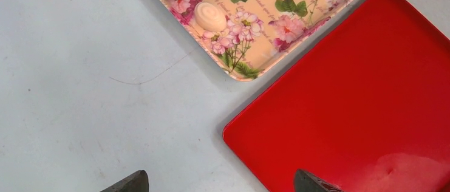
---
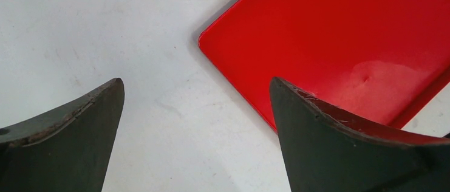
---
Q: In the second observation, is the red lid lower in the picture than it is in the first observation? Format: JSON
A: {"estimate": "no"}
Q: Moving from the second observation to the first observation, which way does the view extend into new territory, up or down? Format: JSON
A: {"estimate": "up"}
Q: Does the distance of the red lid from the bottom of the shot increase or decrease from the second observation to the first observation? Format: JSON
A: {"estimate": "decrease"}
